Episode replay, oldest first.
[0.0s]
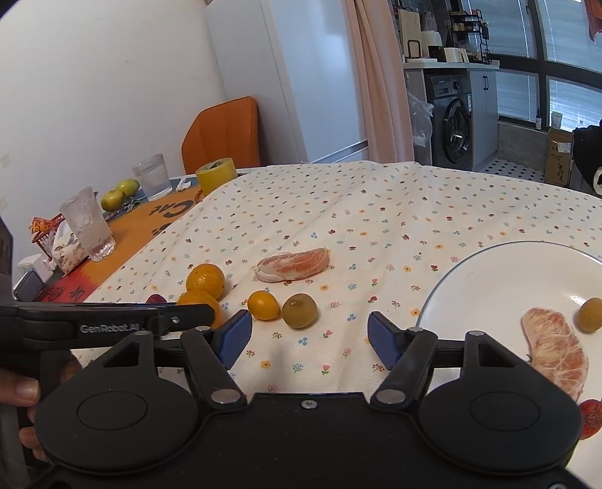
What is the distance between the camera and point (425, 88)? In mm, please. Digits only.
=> 1225
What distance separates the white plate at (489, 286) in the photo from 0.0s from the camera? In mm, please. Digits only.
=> 173
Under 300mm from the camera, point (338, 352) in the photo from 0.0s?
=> yes
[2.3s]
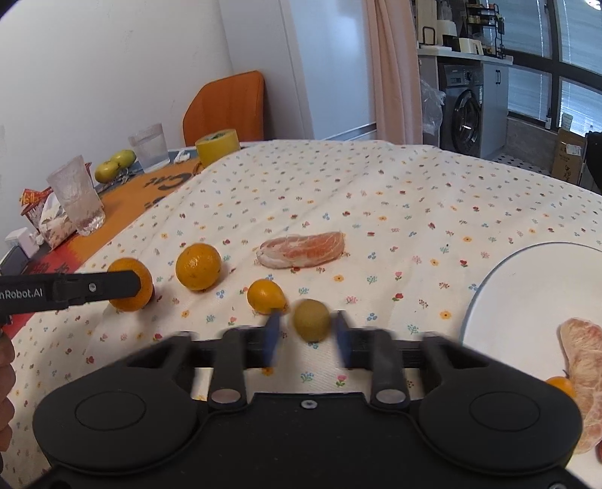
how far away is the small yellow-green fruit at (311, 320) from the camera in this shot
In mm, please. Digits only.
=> 137
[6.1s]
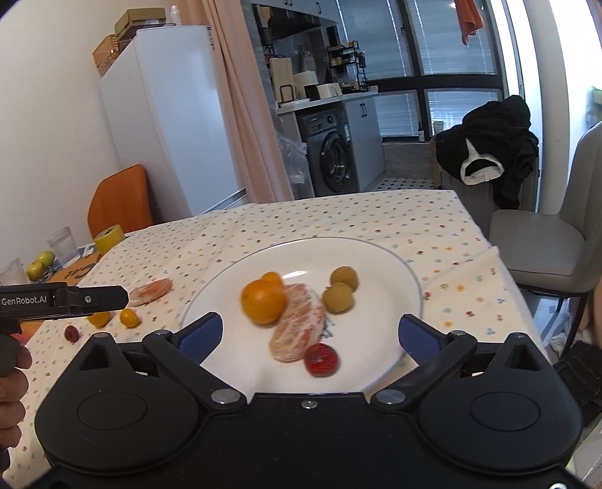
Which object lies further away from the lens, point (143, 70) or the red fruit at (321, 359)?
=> point (143, 70)
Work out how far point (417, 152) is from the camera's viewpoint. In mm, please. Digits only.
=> 2422
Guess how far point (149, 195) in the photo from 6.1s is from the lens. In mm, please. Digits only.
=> 1142
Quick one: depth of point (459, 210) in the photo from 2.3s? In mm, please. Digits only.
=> 253
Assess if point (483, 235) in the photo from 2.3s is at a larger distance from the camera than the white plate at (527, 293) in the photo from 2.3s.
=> yes
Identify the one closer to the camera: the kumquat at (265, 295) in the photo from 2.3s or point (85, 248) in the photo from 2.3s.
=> kumquat at (265, 295) in the photo from 2.3s
